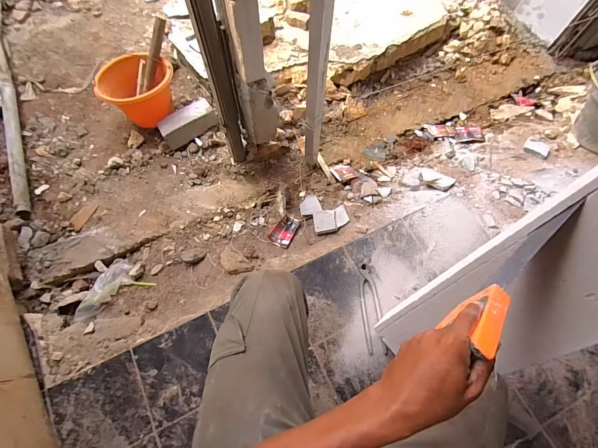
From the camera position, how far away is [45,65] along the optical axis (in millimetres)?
1252

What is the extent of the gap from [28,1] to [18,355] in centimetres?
154.5

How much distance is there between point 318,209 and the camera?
1.015 meters

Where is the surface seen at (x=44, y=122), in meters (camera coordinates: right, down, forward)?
(-0.932, -0.372, 1.138)

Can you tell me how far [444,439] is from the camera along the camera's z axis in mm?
446

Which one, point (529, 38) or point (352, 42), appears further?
point (529, 38)

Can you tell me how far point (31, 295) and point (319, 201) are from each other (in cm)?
91.1

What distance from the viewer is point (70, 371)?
75.0 centimetres

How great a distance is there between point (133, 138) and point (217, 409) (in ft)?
3.367

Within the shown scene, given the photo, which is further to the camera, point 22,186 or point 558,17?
point 558,17

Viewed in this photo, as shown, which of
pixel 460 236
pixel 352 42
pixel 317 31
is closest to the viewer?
pixel 317 31

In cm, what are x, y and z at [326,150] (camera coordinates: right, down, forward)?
(10.1, -27.3, 115.2)

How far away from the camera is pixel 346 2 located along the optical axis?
4.238ft

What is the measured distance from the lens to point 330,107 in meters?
1.181

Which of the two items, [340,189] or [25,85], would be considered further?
[25,85]

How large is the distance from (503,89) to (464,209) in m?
0.713

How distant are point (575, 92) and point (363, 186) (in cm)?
95.6

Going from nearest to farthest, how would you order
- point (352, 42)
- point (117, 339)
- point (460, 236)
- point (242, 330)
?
point (242, 330) < point (117, 339) < point (460, 236) < point (352, 42)

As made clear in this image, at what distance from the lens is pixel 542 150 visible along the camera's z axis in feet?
3.477

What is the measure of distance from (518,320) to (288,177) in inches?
31.21

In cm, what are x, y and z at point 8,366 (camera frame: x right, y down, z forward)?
(-62.4, 30.7, 65.5)

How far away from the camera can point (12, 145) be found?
3.416 ft

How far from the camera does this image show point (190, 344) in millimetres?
751
